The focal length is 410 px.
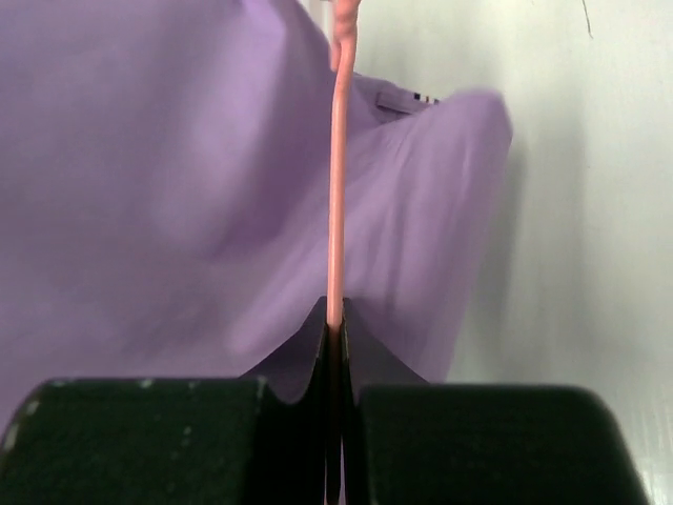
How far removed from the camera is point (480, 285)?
0.837ft

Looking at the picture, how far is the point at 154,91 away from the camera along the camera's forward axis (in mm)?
155

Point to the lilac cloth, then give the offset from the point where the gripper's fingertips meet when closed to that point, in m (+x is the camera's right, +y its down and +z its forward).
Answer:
[158,189], offset (-0.072, -0.043, 0.013)

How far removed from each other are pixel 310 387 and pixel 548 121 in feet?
0.802

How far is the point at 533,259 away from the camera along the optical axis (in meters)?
0.238

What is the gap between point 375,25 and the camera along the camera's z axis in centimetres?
37.6

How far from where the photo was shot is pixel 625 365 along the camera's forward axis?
19.8 cm

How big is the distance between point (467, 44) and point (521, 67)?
53mm

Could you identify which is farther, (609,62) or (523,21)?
(523,21)

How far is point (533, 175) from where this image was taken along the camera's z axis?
24.8 centimetres

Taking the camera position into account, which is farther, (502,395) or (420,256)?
(420,256)

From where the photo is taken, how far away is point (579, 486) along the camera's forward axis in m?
0.029

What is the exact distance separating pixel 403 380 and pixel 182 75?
145 millimetres

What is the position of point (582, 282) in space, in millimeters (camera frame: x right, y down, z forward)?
(129, 14, 218)

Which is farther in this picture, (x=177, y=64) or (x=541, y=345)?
(x=541, y=345)

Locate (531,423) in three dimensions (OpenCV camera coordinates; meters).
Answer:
(0.015, 0.013, 0.032)

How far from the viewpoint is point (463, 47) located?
1.000ft
